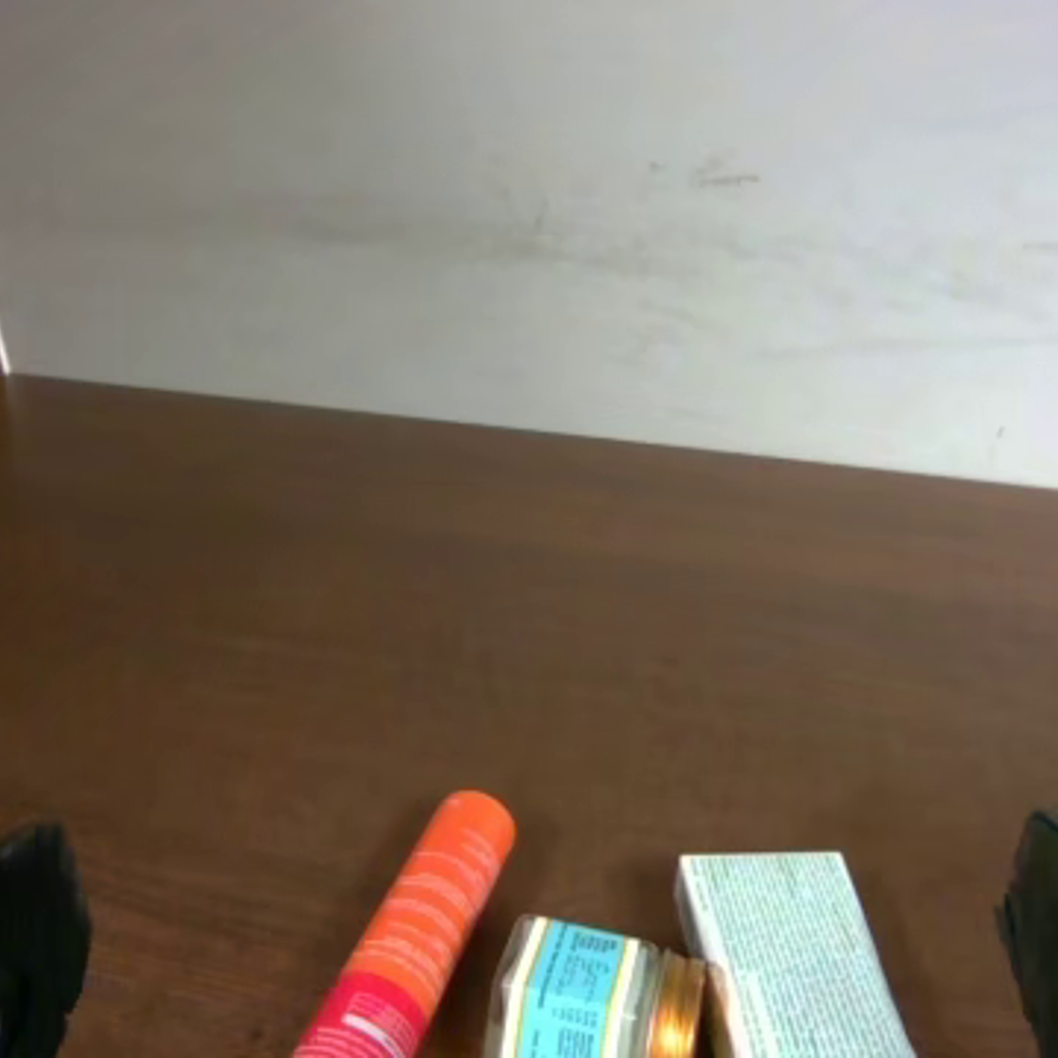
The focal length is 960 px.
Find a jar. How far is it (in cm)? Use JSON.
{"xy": [589, 994], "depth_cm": 23.8}
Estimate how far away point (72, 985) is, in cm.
9.4
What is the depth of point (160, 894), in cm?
30.6
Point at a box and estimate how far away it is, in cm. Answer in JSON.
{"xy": [792, 956], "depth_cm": 26.0}
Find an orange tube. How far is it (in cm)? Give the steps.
Pixel: (412, 938)
Endpoints: (375, 917), (454, 963)
Span in the image = √((454 - 375)² + (963 - 917)²) = 91 px
True span ≈ 2.6 cm
Distance from the camera = focal length × true span / span in the image = 960 × 2.6 / 91 = 27.4 cm
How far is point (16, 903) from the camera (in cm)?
8.3
